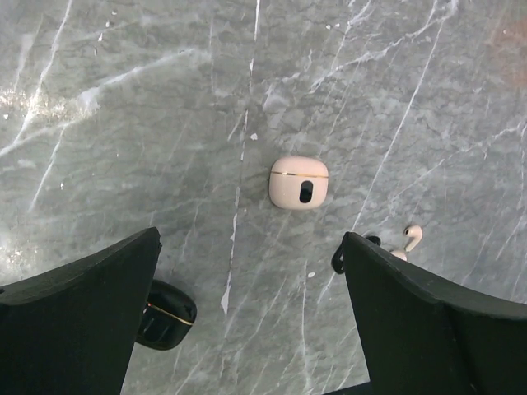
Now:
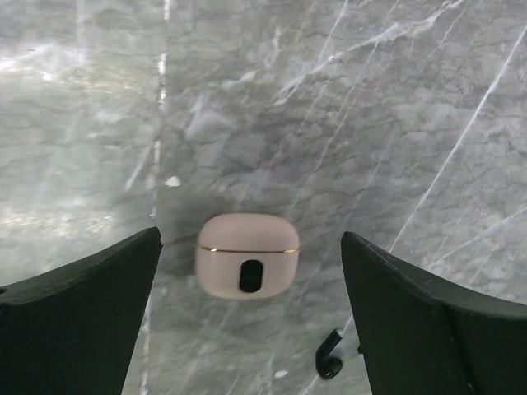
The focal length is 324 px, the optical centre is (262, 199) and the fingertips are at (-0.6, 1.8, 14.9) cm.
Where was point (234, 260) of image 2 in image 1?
[297, 180]
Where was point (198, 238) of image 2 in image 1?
[272, 169]
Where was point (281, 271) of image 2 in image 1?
[320, 191]
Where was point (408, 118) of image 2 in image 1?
[376, 106]
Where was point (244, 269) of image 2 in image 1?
[303, 187]
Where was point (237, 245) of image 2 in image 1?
[298, 171]
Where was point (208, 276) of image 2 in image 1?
[280, 192]
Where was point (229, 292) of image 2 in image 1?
[292, 203]
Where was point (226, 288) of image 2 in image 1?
[291, 200]
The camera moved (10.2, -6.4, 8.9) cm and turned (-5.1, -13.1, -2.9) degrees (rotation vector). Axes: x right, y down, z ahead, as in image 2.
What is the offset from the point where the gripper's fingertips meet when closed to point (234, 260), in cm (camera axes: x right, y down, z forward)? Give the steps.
Match in image 1: (297, 180)
Lens distortion: small
Corrected for the turn = (297, 180) rotated by (5.1, 13.1, 2.9) degrees = (378, 153)
Parallax in x = 378 - 234 = 144 px
Pixels from centre = 378 - 262 = 116 px
Depth = (focal length * move right - pixels from centre * move ahead) / parallax = (324 * 10.2 - 116 * 8.9) / 144 = (3304.8 - 1032.4) / 144 = 2272.4 / 144 = 15.8 cm
Right of the camera = (x - centre x) * depth / focal length = (234 - 262) * 15.8 / 324 = -1.4 cm
Down from the camera = (y - centre y) * depth / focal length = (260 - 199) * 15.8 / 324 = 3.0 cm
From the fingertips = (right, down, depth) - fingertips = (-1.4, 3.0, 15.8) - (-0.6, 1.8, 14.9) = (-0.8, 1.2, 0.9) cm
Would closing now pinch that exact spot? maybe
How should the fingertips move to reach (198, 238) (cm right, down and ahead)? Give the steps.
Match in image 1: (272, 169)
Lens distortion: small
Corrected for the turn = (272, 169) rotated by (5.1, 13.1, 2.9) degrees = (351, 140)
Parallax in x = 351 - 198 = 153 px
Pixels from centre = 351 - 262 = 89 px
Depth = (focal length * move right - pixels from centre * move ahead) / parallax = (324 * 10.2 - 89 * 8.9) / 153 = (3304.8 - 792.1) / 153 = 2512.7 / 153 = 16.4 cm
Right of the camera = (x - centre x) * depth / focal length = (198 - 262) * 16.4 / 324 = -3.2 cm
Down from the camera = (y - centre y) * depth / focal length = (238 - 199) * 16.4 / 324 = 2.0 cm
From the fingertips = (right, down, depth) - fingertips = (-3.2, 2.0, 16.4) - (-0.6, 1.8, 14.9) = (-2.6, 0.2, 1.5) cm
Would closing now pinch that exact spot? maybe
